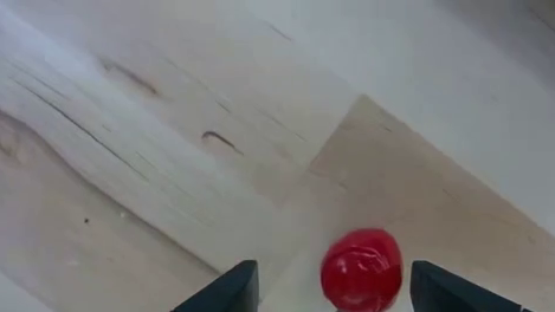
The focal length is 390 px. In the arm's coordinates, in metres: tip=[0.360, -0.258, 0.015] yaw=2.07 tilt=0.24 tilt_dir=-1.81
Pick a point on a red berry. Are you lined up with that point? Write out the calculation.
Red berry: at (360, 272)
Going straight down, the gripper lands at: (345, 276)
Error right in the image ≈ 0.004 m
Error up in the image ≈ 0.001 m
Image right, in the arm's axes = (cos(yaw), sin(yaw)) = (cos(2.07), sin(2.07)) = (-0.479, 0.878)
Image up, in the arm's axes = (-sin(yaw), cos(yaw)) = (-0.878, -0.479)
Move = error right * image right + error up * image up = 0.004 * (-0.479, 0.878) + 0.001 * (-0.878, -0.479) = (-0.003, 0.003) m
Target = tip + move = (0.360, -0.258) + (-0.003, 0.003) = (0.357, -0.255) m
Length of the move = sqrt((-0.003)^2 + 0.003^2) = 0.004 m
Lined up (within 0.02 m)? 0.004 < 0.02, so yes
